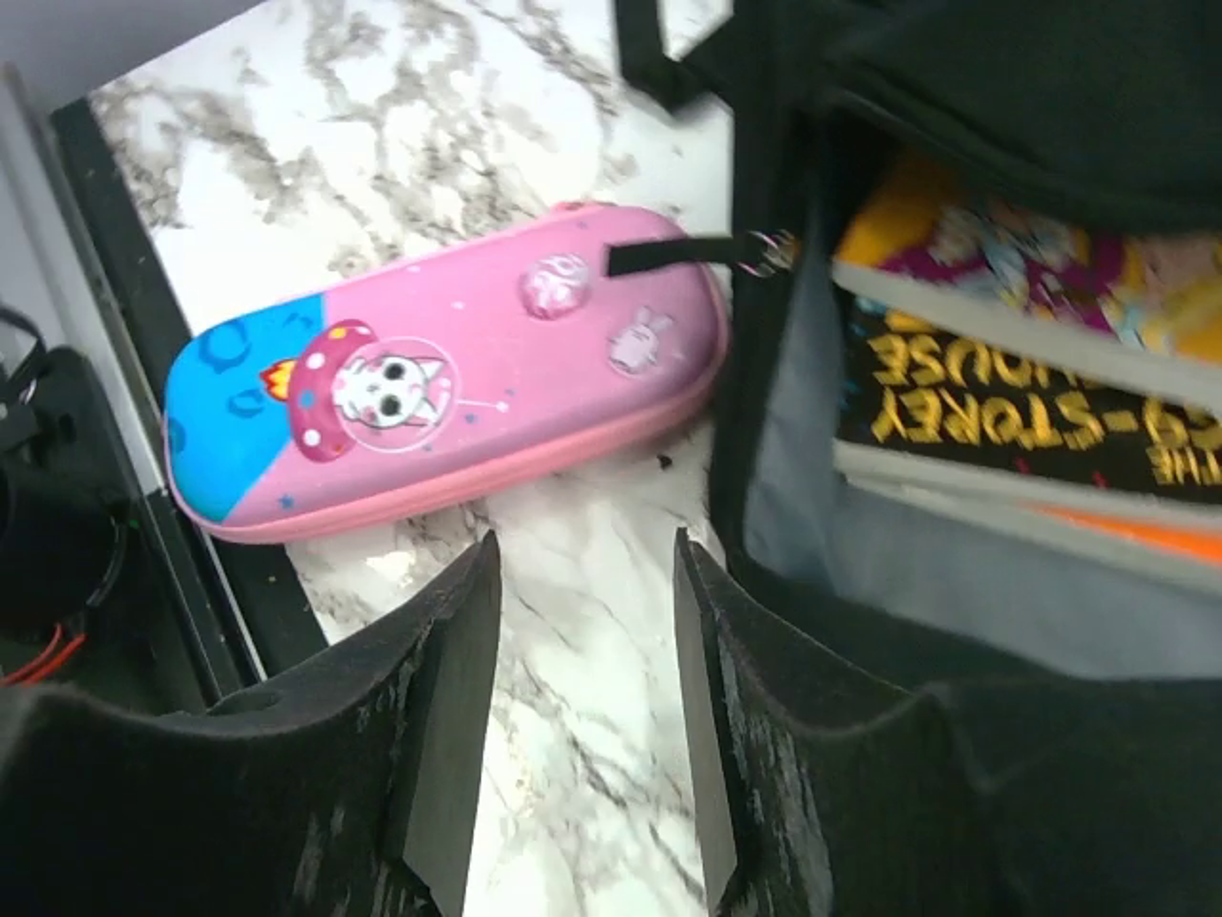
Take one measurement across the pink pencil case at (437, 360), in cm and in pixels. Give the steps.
True span: about 9.9 cm
Endpoints: (405, 263), (481, 494)
Apparent span = sqrt((481 - 405)^2 + (494 - 263)^2) = 243 px
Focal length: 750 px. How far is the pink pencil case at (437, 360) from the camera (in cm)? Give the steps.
Distance = focal length * true span / apparent span = 750 * 9.9 / 243 = 30.6 cm
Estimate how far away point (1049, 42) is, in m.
0.15
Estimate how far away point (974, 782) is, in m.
0.03
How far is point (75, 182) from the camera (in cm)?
38.6
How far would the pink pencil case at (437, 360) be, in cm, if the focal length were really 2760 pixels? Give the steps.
Distance = focal length * true span / apparent span = 2760 * 9.9 / 243 = 112.4 cm
